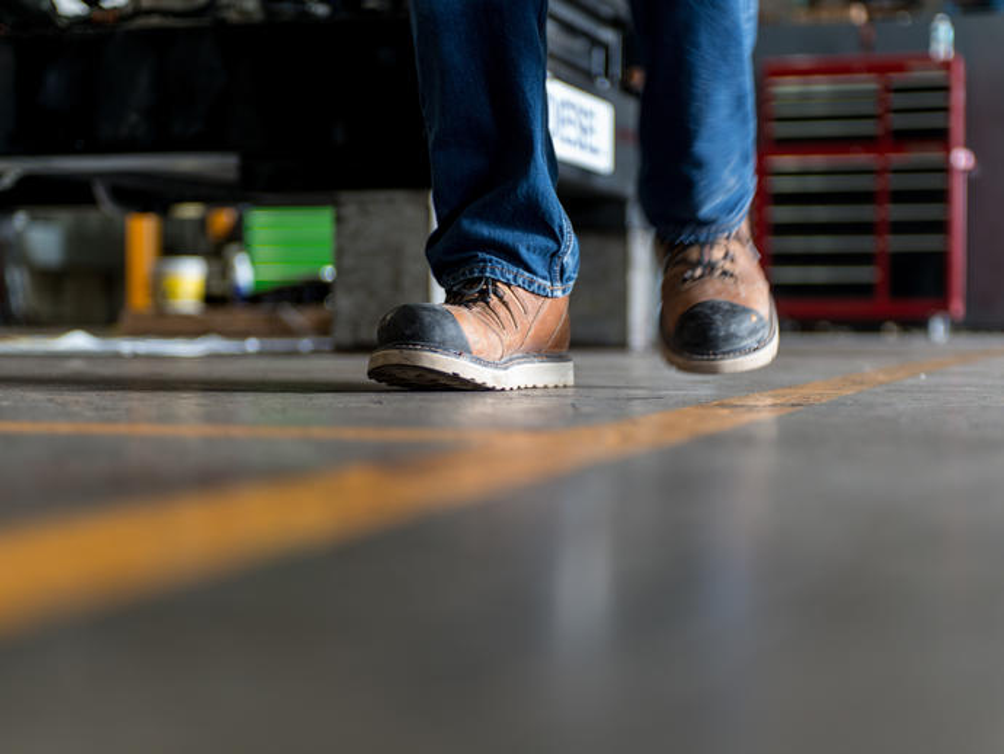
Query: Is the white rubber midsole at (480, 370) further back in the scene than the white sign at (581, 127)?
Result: No
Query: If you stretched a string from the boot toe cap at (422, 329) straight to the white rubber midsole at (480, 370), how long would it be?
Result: About 0.3 feet
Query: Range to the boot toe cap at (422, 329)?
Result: About 8.2 feet
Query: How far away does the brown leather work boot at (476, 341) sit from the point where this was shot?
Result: About 8.3 feet
